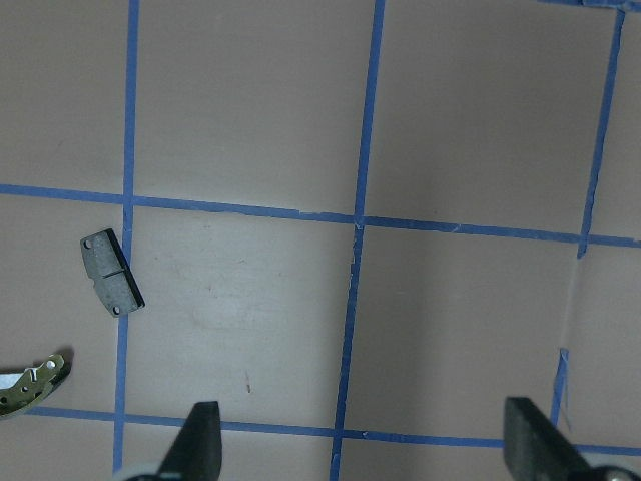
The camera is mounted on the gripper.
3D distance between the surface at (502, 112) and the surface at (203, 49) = 30.8 cm.
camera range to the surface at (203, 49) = 46.0 cm.
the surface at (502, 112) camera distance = 47.6 cm.
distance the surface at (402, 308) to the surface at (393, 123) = 19.4 cm.
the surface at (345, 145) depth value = 47.6 cm.
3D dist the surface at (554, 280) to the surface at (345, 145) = 26.8 cm.
